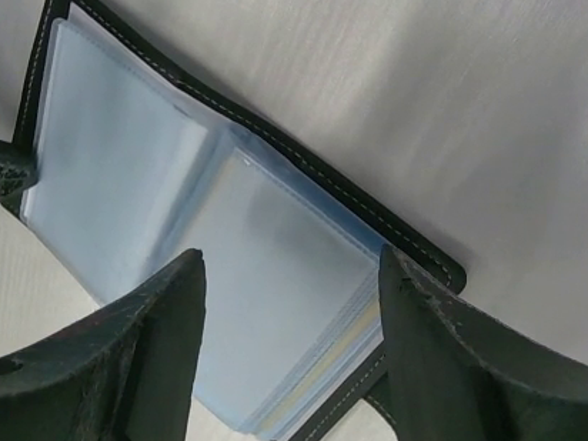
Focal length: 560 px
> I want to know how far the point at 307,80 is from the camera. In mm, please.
154 millimeters.
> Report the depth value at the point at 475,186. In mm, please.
145 millimeters.
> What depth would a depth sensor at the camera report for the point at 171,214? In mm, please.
186 millimeters.
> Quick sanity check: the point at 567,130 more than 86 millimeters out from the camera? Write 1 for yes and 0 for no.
1
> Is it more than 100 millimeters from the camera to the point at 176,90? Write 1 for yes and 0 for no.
1
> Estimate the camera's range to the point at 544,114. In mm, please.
131 millimeters.
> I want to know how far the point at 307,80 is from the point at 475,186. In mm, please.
54 millimeters.
